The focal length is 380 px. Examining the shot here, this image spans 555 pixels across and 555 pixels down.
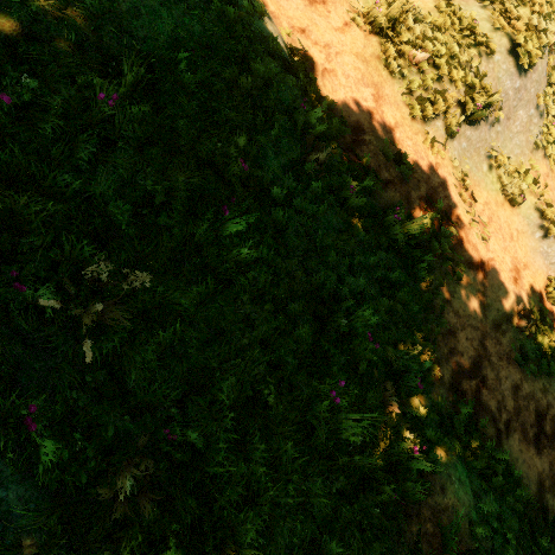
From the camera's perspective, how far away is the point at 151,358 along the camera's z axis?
2715 mm

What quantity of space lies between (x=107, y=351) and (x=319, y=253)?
2.50m

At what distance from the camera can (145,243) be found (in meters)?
2.70

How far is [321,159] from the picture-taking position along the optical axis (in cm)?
464

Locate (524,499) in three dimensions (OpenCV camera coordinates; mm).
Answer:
(3428, 3093, 5776)

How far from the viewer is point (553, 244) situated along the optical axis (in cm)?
942

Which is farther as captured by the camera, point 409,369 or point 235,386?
point 409,369

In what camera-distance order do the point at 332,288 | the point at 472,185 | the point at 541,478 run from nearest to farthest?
the point at 332,288, the point at 541,478, the point at 472,185

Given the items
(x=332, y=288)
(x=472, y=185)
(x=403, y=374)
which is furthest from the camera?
(x=472, y=185)

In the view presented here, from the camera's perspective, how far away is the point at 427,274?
233 inches

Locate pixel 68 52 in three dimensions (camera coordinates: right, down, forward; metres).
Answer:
(-1.59, -1.71, 2.68)

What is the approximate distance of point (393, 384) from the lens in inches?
188

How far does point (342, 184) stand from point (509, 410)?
4.71 metres

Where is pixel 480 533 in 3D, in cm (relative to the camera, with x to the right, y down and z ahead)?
(221, 280, 452)

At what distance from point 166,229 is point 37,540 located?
2170mm

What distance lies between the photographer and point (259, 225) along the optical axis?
3.50 metres

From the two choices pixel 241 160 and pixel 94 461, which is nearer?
pixel 94 461

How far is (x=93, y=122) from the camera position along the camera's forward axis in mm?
2607

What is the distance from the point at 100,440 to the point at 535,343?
816cm

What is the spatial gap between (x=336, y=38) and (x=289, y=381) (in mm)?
6389

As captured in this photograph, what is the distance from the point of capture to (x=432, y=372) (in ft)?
17.9

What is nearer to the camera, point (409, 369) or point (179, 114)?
point (179, 114)

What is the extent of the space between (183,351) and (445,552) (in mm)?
3452
